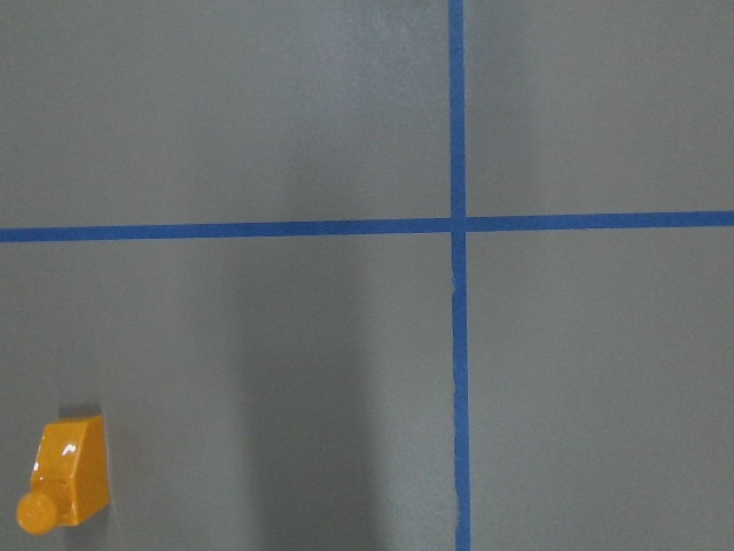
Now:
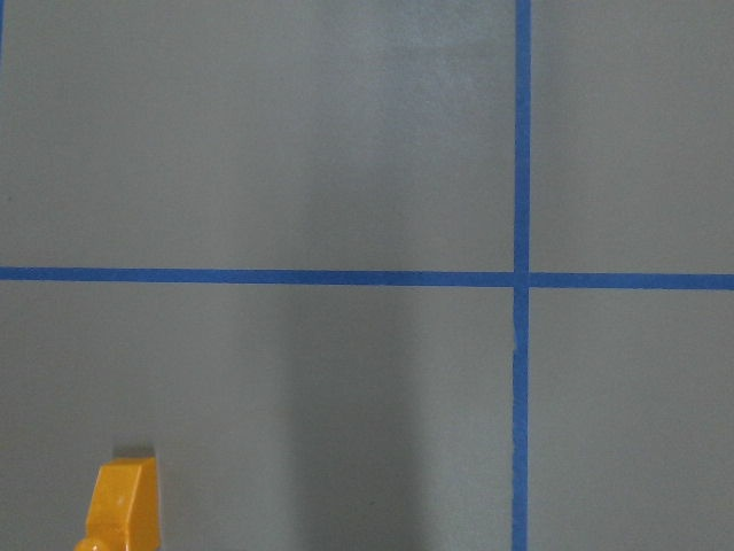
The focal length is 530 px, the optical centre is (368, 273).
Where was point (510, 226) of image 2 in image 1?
[447, 173]
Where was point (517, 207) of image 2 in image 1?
[454, 154]
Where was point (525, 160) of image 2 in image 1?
[460, 107]
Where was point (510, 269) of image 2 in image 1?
[448, 214]
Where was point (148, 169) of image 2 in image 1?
[86, 126]
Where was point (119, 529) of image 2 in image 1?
[65, 484]
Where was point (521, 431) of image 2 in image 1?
[462, 371]
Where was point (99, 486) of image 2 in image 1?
[43, 443]
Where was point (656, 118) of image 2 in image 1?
[583, 65]
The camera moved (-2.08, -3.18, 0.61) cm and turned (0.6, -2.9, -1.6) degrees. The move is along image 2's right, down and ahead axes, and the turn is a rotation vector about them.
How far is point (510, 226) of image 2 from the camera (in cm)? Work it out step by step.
Match in image 1: (447, 173)
Lens distortion: small
Corrected for the turn = (447, 173) rotated by (-0.6, 2.9, 1.6) degrees = (477, 180)
Parallax in y = 180 - 226 = -46 px
Pixels from centre = 180 - 273 = -93 px
Depth = (focal length * move down - pixels from centre * move ahead) / parallax = (530 * (-3.18) - (-93) * 0.61) / (-46) = (-1685.4 - (-56.73)) / (-46) = -1628.67 / (-46) = 35.4 cm
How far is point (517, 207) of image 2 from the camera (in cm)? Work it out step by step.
Match in image 1: (454, 154)
Lens distortion: small
Corrected for the turn = (454, 154) rotated by (-0.6, 2.9, 1.6) degrees = (485, 162)
Parallax in y = 162 - 207 = -45 px
Pixels from centre = 162 - 273 = -111 px
Depth = (focal length * move down - pixels from centre * move ahead) / parallax = (530 * (-3.18) - (-111) * 0.61) / (-45) = (-1685.4 - (-67.71)) / (-45) = -1617.69 / (-45) = 35.9 cm
